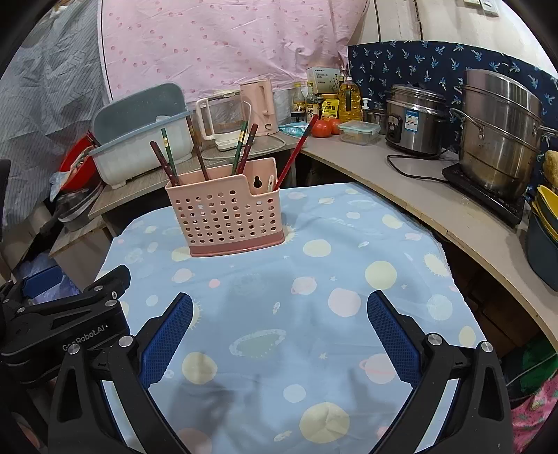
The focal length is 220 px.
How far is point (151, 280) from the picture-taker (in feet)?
1.133

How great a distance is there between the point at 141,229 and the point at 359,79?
1318 millimetres

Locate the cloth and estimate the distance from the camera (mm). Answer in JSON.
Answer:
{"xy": [314, 314], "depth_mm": 277}

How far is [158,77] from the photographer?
0.626 meters

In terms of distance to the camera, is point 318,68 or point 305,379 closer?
point 305,379

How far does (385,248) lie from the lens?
0.349 metres

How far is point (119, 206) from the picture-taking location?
0.584 metres

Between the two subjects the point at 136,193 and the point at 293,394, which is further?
the point at 136,193

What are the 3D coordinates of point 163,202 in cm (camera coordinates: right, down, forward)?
(-39.4, -11.0, 64.6)

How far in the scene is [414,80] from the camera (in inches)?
26.39

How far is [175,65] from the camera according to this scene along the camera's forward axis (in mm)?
630

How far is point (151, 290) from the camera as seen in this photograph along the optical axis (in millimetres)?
327

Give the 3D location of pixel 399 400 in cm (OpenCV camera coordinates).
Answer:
(13.5, 18.8, 16.4)

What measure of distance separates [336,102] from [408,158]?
47.7 cm

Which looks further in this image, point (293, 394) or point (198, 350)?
point (198, 350)

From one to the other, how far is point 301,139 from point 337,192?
10.56 inches

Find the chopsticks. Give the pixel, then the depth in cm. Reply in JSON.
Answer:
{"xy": [296, 149], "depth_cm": 31.2}

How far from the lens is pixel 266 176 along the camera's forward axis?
0.379 metres

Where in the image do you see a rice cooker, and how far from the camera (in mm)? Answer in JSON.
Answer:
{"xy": [415, 118], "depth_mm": 554}

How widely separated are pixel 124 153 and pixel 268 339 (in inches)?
27.84
